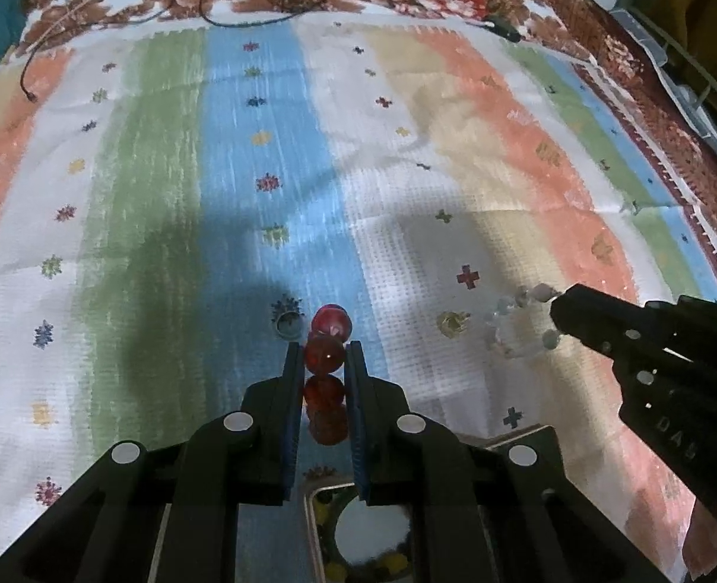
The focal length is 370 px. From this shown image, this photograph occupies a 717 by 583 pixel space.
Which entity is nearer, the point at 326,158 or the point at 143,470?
the point at 143,470

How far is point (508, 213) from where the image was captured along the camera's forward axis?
1.053 ft

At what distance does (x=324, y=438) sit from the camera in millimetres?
119

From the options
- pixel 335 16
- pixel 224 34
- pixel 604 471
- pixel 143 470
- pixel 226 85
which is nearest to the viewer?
pixel 143 470

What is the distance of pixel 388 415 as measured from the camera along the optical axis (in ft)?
0.291

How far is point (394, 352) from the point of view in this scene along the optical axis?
0.248m

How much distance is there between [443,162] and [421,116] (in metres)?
0.076

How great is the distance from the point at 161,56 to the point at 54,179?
0.738ft

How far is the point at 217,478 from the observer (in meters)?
0.062

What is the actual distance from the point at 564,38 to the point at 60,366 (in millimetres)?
1064

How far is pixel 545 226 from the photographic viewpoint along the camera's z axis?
327 mm

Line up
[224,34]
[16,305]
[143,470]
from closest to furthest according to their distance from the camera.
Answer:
1. [143,470]
2. [16,305]
3. [224,34]

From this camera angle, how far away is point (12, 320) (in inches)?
7.32

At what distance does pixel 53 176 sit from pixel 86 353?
0.642 ft

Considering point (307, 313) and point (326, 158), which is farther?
point (326, 158)

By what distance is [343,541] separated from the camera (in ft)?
0.605

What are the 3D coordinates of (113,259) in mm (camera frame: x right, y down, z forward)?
(-184, -22, 231)

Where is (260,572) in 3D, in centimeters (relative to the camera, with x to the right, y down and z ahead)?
(-5.3, 17.0, 16.5)

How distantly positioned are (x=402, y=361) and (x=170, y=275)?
175mm

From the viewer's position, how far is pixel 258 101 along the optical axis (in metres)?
0.333

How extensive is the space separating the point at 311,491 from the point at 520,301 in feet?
0.700

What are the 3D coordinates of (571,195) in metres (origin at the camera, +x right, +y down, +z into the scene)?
(0.250, -0.105, 0.361)

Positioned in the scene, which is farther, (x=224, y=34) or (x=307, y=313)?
(x=224, y=34)
